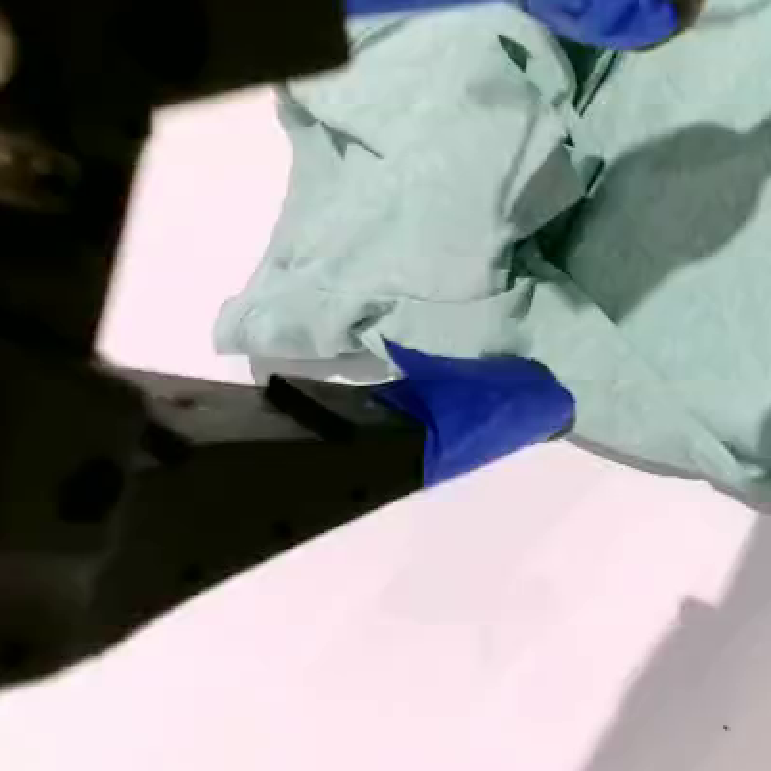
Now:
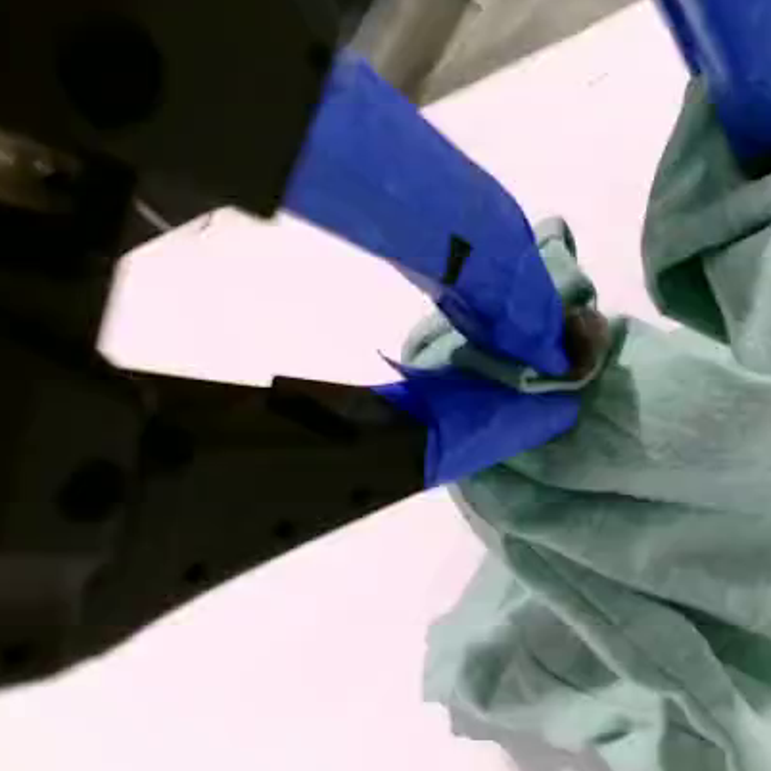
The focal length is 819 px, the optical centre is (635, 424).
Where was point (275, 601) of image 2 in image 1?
[209, 347]
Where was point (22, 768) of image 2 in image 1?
out of view
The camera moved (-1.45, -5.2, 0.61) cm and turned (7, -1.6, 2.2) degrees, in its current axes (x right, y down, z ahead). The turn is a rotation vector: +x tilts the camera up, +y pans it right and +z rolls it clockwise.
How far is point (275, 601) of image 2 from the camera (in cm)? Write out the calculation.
In image 1: (209, 347)
Lens distortion: too large to triangulate
Estimated depth ≈ 27.2 cm
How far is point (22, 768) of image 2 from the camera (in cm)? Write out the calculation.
In image 1: out of view, so can't triangulate
Estimated depth ≈ 31.9 cm
